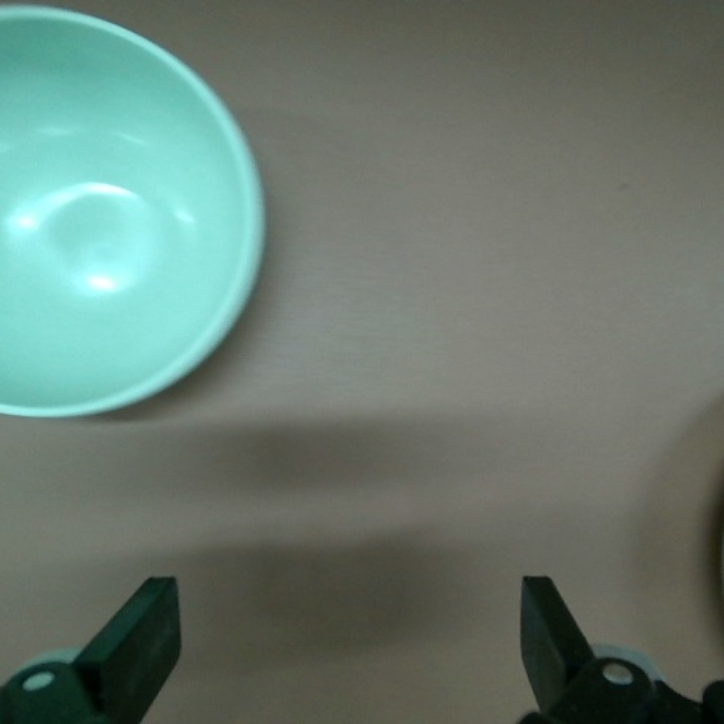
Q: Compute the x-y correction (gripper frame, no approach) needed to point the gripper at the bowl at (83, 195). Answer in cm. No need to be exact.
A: 11 cm left / 13 cm up
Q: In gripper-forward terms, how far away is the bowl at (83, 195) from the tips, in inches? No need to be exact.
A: 3 in
